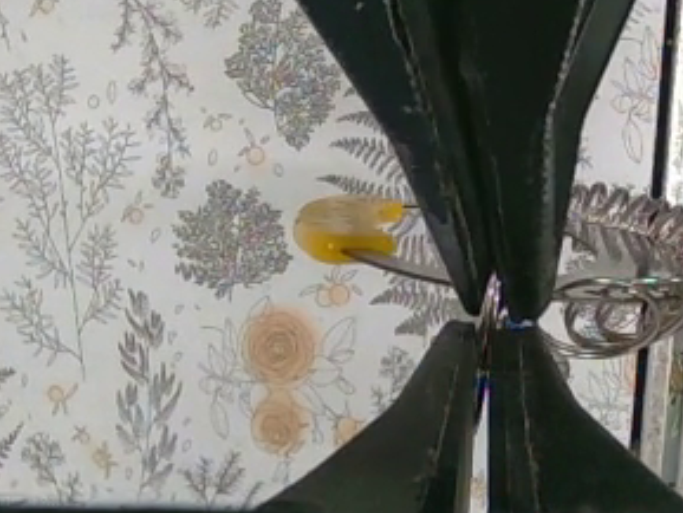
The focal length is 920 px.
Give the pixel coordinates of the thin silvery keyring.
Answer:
[492, 303]

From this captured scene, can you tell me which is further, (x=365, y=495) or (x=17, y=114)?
(x=17, y=114)

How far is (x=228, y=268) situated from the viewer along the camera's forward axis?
1.598 ft

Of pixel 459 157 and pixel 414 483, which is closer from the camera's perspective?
pixel 414 483

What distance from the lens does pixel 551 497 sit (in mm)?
76

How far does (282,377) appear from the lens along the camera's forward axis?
485 mm

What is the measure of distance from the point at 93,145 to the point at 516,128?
1.381 ft

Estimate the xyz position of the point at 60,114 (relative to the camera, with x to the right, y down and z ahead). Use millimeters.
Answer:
(-143, -74, 504)

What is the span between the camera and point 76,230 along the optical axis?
1.669 ft

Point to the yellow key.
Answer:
(343, 230)

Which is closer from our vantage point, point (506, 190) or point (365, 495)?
point (365, 495)

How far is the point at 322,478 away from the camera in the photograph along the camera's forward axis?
86 mm

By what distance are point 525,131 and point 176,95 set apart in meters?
0.396

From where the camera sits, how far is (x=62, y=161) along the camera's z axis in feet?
1.661

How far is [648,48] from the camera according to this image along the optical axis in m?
0.415

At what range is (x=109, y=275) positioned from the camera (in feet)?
1.661

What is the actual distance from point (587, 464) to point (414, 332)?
1.242ft

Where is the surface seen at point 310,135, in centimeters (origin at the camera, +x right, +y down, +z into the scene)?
(-1.4, -6.0, 46.6)

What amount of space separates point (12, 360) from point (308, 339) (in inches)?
6.51
